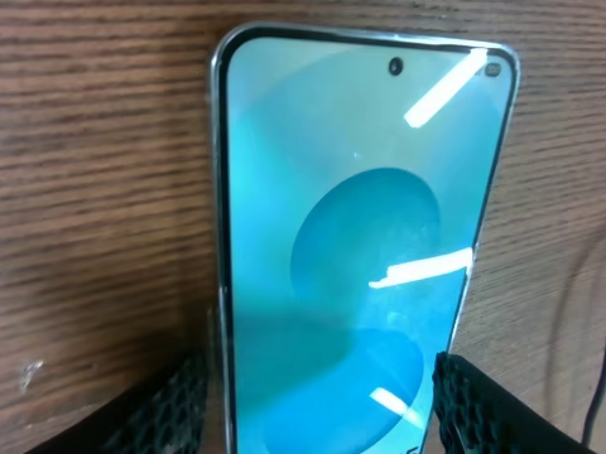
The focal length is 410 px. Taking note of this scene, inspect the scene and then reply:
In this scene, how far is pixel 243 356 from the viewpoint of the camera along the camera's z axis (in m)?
0.096

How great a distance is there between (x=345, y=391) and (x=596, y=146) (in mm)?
119

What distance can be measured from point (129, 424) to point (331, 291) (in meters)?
0.051

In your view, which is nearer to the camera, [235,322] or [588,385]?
[235,322]

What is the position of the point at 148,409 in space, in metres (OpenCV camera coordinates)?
(-0.026, 0.031, 0.070)

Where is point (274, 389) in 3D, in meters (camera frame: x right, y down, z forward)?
(-0.007, 0.041, 0.104)

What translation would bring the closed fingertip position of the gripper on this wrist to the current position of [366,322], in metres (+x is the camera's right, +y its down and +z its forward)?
(0.012, -0.009, 0.013)

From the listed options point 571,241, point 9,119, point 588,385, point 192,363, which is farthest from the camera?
point 588,385

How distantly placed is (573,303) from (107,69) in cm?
19.4

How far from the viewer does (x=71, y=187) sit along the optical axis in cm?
7.5

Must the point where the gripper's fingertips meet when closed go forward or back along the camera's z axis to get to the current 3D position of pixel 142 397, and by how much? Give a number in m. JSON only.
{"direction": "back", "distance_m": 0.025}

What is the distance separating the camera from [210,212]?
87 millimetres

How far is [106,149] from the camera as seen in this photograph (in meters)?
0.075

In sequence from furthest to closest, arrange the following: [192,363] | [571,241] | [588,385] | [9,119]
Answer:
[588,385] > [571,241] > [192,363] > [9,119]

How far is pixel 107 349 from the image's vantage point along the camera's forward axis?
0.090m

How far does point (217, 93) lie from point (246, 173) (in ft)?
0.050

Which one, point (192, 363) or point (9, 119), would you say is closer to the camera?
point (9, 119)

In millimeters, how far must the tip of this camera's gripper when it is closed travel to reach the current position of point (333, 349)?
12

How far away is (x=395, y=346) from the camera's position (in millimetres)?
115

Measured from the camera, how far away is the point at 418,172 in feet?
0.313

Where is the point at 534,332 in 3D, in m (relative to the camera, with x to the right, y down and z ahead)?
(0.099, 0.045, 0.169)

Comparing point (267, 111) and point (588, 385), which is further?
point (588, 385)

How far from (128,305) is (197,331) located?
0.68 inches

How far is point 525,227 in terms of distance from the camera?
13.6 centimetres

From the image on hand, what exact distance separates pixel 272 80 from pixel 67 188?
0.136 ft

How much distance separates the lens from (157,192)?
81 mm

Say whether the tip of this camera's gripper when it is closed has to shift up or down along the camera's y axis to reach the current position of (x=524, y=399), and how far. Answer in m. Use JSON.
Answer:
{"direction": "down", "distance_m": 0.050}
